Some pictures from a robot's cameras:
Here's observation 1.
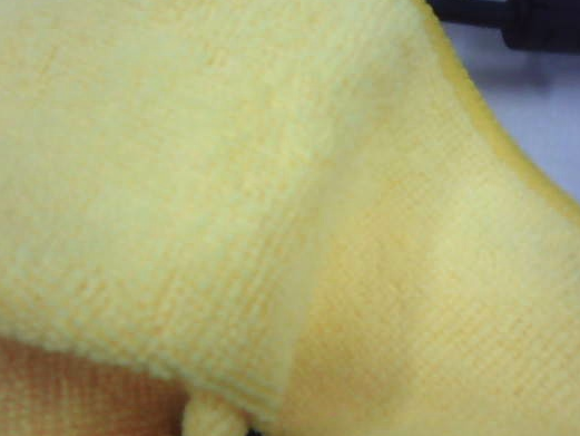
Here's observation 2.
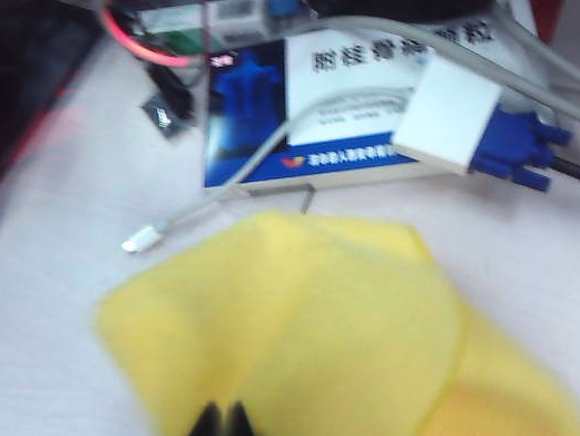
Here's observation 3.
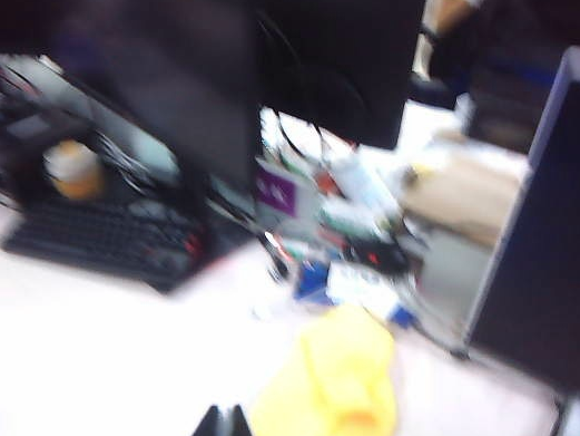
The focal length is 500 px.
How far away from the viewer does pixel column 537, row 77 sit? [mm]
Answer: 697mm
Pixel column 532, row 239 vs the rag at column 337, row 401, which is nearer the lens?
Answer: Pixel column 532, row 239
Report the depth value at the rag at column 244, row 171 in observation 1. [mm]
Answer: 95mm
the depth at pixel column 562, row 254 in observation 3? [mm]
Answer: 428mm
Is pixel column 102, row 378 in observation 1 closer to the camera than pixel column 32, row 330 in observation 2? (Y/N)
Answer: Y
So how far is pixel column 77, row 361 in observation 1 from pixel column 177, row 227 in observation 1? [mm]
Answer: 29mm
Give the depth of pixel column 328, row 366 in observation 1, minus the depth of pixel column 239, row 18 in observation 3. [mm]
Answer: -402mm
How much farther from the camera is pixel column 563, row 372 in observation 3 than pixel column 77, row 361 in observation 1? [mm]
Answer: 400mm
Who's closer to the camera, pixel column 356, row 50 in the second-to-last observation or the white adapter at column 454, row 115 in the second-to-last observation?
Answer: The white adapter at column 454, row 115 in the second-to-last observation
